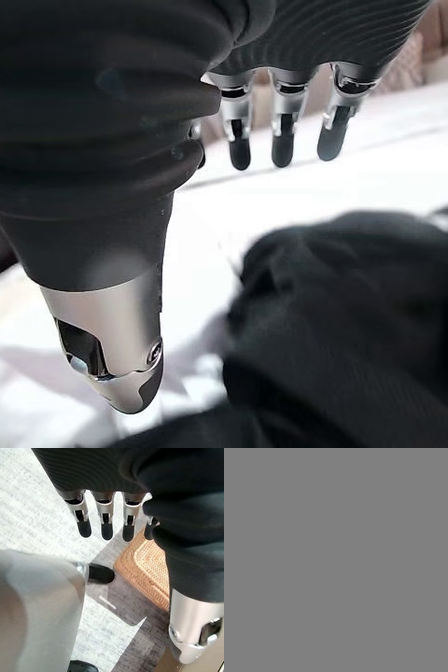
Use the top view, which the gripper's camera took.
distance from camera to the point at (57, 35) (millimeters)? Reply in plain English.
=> In this image, the depth of the point at (57, 35) is roughly 41 mm.
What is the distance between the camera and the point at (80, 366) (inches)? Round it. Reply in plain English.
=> Relative to the camera, the point at (80, 366) sits at a depth of 3 in.
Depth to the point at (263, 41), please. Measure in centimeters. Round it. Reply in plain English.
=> The camera is separated from the point at (263, 41) by 8 cm.
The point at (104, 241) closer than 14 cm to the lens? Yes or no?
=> yes
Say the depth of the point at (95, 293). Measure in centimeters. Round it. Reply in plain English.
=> Looking through the camera, the point at (95, 293) is about 7 cm away.
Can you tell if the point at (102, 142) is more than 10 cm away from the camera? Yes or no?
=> no
